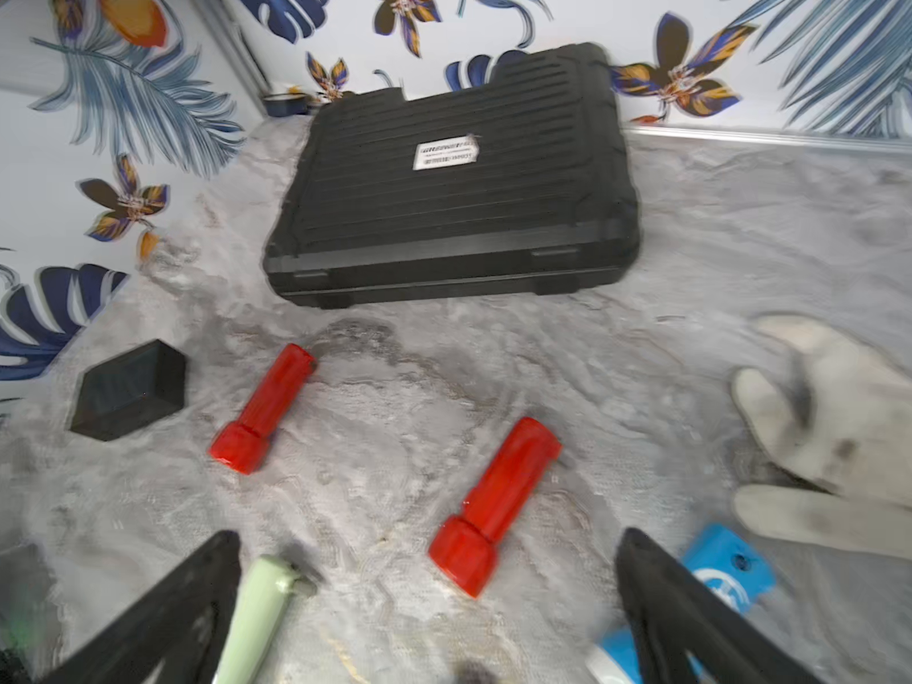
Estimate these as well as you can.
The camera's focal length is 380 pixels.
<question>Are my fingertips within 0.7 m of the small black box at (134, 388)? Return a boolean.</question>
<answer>true</answer>
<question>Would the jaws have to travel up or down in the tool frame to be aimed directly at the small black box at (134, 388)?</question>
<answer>down</answer>
